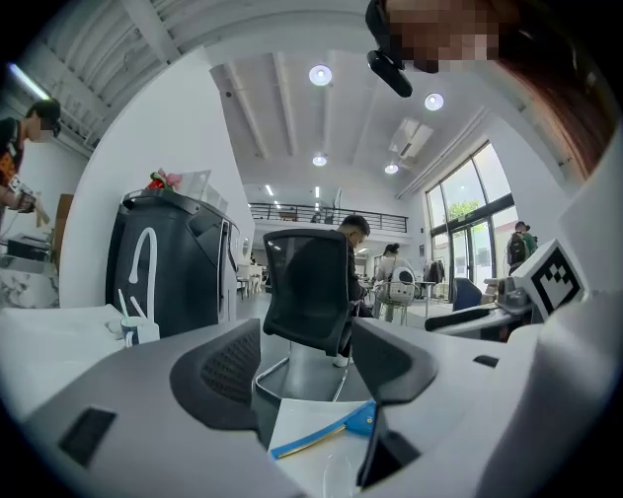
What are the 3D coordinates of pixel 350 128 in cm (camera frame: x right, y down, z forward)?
(156.5, -473.0, 482.7)

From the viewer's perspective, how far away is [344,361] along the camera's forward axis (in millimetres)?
1085

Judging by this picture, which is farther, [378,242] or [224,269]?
[378,242]

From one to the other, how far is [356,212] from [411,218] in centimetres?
275.6

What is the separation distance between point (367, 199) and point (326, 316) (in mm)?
6961

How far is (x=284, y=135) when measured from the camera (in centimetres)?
548.7

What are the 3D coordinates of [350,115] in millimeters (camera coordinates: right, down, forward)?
(1410, -4825, 4250)

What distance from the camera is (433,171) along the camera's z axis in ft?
15.18

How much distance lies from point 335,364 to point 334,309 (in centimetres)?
79.2

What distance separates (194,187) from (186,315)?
183.6cm

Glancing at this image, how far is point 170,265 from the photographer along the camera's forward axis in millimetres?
487

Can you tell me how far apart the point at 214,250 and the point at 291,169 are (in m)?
6.89

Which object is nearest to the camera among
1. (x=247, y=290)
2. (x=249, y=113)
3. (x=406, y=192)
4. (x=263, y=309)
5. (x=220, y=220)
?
(x=220, y=220)

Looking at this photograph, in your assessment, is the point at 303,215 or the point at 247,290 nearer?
the point at 247,290

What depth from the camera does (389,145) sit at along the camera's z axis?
5.08m

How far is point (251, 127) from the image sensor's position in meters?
4.71

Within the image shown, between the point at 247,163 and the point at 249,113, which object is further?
the point at 247,163

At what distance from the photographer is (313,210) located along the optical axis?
6970 millimetres

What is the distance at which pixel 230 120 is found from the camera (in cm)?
427.9

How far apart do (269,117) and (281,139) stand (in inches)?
46.97

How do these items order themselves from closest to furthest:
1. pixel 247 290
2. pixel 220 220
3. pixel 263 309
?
pixel 220 220 → pixel 263 309 → pixel 247 290

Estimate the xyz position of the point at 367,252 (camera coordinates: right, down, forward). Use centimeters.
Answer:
(277.3, 19.7, 711.2)

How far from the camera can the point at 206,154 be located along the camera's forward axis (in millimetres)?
1923
